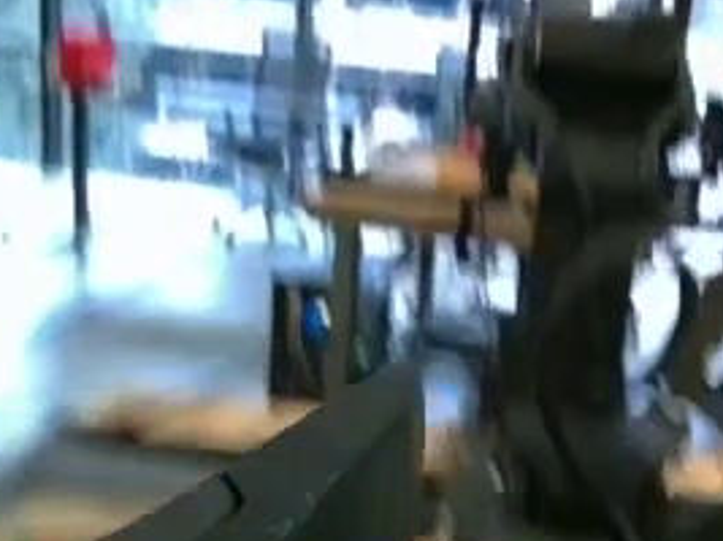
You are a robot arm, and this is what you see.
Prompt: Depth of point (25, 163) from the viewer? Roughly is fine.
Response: 491 cm

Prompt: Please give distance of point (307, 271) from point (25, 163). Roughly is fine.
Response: 274 cm

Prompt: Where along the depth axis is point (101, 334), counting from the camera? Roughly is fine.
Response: 351 cm

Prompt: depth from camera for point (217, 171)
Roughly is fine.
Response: 457 cm

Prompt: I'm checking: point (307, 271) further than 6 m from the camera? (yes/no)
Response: no

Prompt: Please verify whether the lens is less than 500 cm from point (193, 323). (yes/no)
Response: yes

